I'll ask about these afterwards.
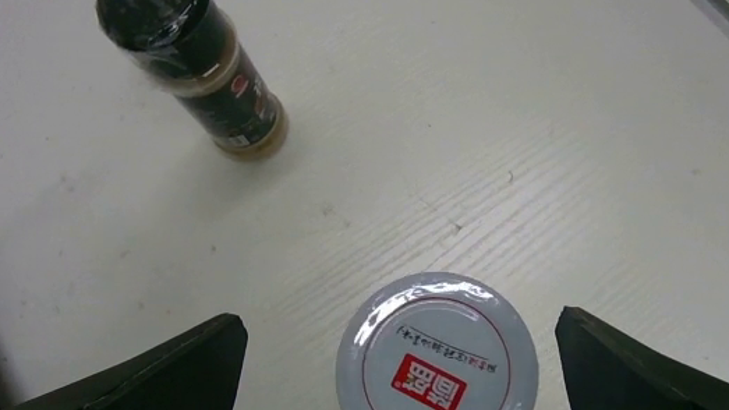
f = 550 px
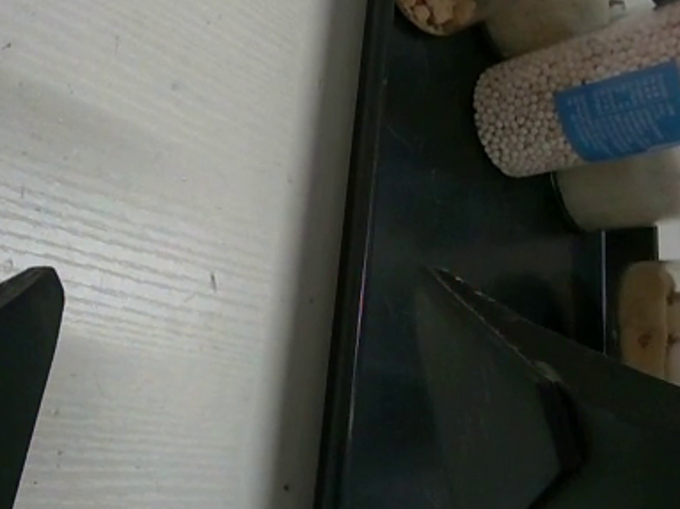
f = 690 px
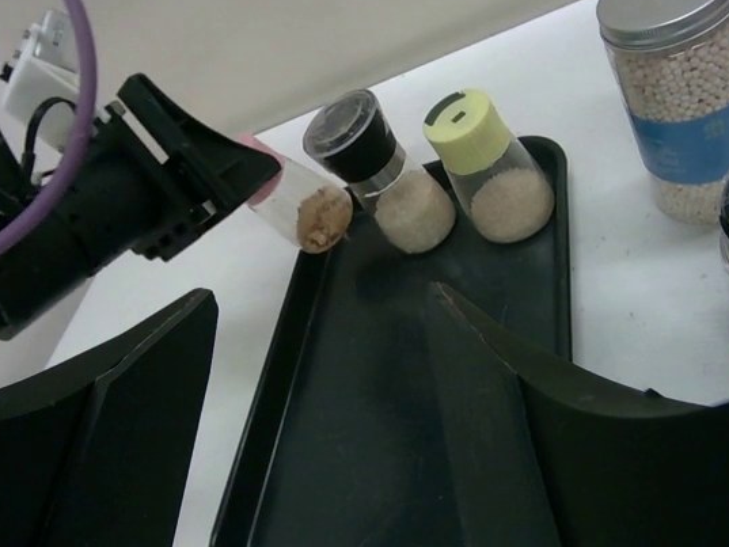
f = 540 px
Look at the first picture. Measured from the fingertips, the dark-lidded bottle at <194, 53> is 0.132m away.
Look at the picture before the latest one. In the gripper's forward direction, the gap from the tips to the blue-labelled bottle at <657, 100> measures 0.124m.
